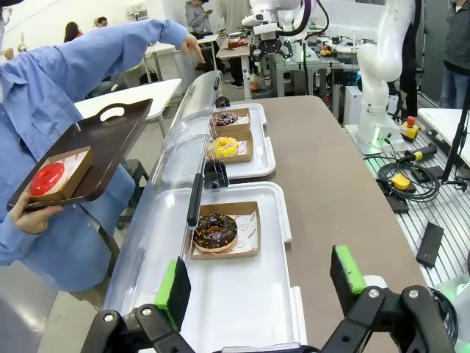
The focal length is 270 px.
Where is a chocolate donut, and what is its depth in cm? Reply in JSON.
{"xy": [216, 231], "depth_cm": 51.6}
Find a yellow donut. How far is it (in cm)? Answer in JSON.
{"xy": [225, 145], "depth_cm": 75.7}
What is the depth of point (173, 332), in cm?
8.1
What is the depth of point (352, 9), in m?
1.968
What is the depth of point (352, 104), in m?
2.161
